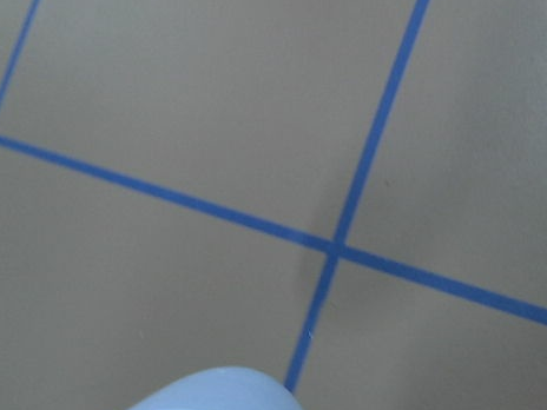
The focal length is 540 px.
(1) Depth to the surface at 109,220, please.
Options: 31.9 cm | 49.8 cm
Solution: 49.8 cm
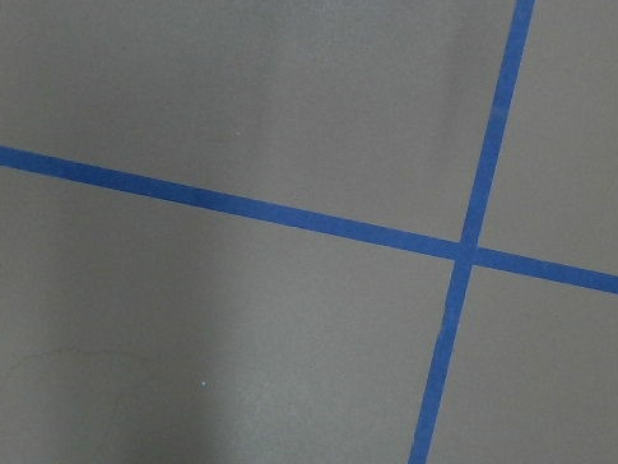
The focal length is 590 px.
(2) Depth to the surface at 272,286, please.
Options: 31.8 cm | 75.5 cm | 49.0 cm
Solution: 31.8 cm
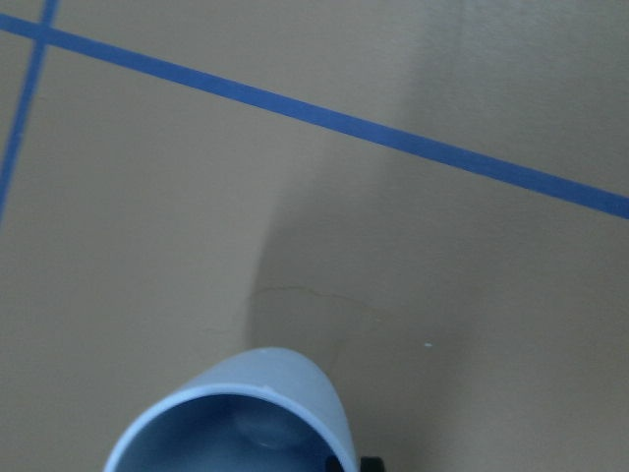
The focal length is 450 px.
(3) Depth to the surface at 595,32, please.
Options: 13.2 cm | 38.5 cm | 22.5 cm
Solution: 22.5 cm
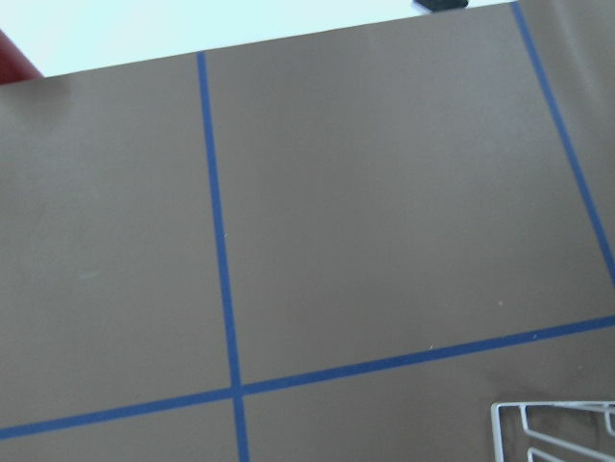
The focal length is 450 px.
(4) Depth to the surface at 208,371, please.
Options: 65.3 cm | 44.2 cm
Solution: 44.2 cm
